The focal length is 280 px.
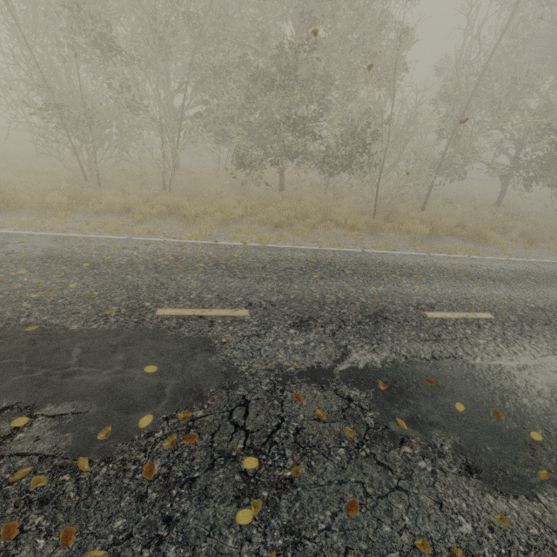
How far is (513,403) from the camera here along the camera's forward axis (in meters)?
3.75

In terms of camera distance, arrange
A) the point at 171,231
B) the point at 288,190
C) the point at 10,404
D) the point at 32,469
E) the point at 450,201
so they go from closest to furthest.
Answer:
the point at 32,469
the point at 10,404
the point at 171,231
the point at 288,190
the point at 450,201

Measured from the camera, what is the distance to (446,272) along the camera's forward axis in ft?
25.0

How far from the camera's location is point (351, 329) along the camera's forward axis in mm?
4758

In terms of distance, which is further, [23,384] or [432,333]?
[432,333]

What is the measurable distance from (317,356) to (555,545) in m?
2.77

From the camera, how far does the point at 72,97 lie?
11.8m

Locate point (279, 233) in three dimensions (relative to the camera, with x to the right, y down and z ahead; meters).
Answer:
(0.04, -1.53, 9.48)

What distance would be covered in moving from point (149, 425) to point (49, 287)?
354 centimetres

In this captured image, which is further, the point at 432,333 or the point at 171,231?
the point at 171,231

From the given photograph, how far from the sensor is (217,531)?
2258 millimetres

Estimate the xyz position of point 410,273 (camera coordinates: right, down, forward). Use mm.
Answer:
(3442, -125, 7270)

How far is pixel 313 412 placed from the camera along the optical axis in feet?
10.8

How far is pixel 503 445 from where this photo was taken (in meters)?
3.21

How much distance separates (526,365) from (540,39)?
22.6 meters

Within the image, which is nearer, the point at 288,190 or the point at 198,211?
the point at 198,211

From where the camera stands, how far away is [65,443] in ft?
8.80

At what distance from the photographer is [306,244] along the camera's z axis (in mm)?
9047

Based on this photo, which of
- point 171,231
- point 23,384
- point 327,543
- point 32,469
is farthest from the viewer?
point 171,231

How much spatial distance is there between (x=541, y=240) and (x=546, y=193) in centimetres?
2716

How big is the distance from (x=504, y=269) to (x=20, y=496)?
36.2 ft

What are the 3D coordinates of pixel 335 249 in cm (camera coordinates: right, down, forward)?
(174, -89, 852)

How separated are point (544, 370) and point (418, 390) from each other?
2.40m
